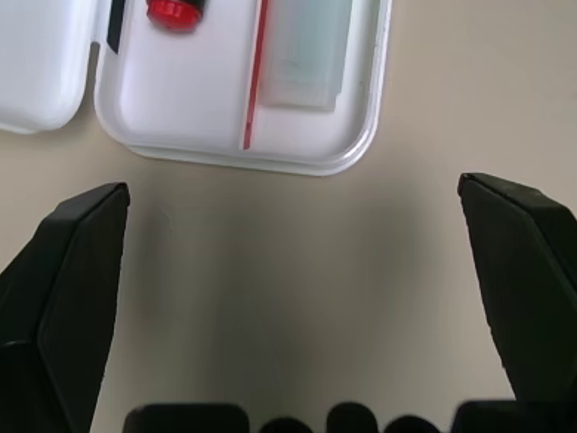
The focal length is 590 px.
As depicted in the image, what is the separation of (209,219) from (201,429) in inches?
4.55

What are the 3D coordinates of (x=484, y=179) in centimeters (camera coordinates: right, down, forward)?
(3.7, -0.7, 11.4)

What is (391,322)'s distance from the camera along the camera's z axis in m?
0.172

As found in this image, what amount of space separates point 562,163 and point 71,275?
14.1 cm

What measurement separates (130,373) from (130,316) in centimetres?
1.6

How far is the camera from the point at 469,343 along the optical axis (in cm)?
17.0

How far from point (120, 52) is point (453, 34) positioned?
3.97 inches

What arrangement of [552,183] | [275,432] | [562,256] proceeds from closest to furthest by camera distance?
[275,432], [562,256], [552,183]

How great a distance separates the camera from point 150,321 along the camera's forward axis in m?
0.175

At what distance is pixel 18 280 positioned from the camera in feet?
0.283

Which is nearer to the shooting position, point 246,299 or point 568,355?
point 568,355

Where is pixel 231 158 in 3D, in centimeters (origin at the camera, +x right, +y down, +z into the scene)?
(-1.7, -1.7, 17.3)

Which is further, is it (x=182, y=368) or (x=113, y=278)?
(x=182, y=368)

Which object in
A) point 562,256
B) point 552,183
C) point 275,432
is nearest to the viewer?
point 275,432

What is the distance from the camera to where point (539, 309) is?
3.62 inches

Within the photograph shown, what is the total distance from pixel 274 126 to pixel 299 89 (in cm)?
1.3

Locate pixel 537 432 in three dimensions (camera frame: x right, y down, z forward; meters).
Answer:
(0.026, 0.022, 0.063)

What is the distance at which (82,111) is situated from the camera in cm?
17.6

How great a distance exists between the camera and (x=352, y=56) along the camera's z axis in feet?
0.569

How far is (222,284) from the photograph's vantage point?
0.175 m

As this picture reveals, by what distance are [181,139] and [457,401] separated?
0.109 m

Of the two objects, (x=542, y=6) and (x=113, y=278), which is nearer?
(x=113, y=278)

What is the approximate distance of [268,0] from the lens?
0.173 metres
